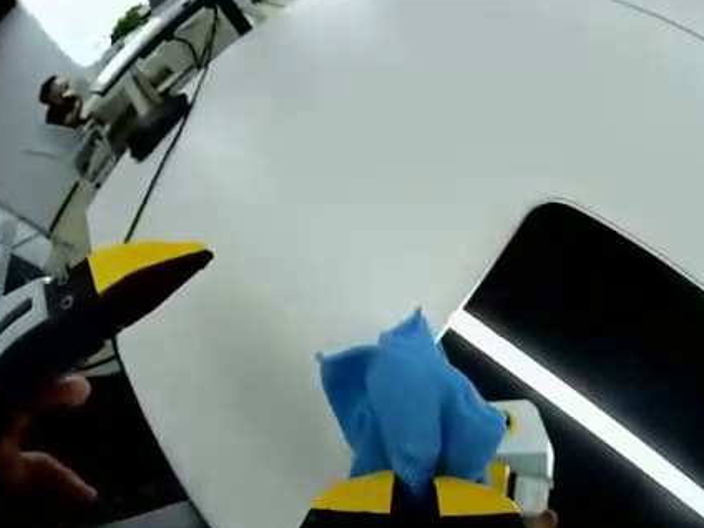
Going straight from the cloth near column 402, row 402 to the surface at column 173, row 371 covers 17 cm.
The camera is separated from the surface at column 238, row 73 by 37 cm.
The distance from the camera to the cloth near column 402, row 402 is 11 cm.
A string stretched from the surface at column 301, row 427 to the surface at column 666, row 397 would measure 17 cm.
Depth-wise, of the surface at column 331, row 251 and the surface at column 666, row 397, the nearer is the surface at column 666, row 397.
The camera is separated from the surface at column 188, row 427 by 18 cm.
